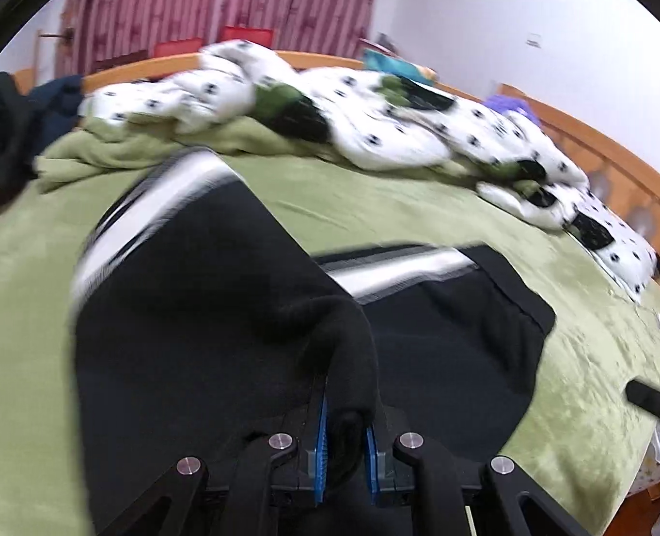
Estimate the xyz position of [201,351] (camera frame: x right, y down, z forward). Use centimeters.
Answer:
(-8.3, 5.1, 17.3)

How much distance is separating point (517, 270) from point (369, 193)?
0.974 ft

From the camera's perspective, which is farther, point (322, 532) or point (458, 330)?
point (458, 330)

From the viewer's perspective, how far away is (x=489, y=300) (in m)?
0.289

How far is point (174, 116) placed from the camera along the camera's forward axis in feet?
1.712

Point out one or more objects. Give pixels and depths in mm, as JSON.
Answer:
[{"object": "pants", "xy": [203, 334], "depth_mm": 173}, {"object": "waistband", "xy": [527, 295], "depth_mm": 287}, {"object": "green blanket", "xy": [154, 150], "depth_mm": 535}]

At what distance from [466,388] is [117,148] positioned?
74.6 centimetres

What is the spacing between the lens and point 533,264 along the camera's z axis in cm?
46.4

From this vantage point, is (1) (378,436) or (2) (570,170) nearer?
(1) (378,436)

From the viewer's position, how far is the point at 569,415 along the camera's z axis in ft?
0.721

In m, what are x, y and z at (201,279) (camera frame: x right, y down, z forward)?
(-0.079, 0.005, 0.171)

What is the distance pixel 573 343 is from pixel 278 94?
709mm

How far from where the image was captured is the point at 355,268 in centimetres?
32.2

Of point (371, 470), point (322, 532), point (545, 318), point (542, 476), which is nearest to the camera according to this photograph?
point (371, 470)

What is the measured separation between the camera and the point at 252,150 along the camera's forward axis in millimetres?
611

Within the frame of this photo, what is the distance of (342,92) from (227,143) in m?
0.299

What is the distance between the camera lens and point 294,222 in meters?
0.419

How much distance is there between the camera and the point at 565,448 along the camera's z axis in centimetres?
18.9
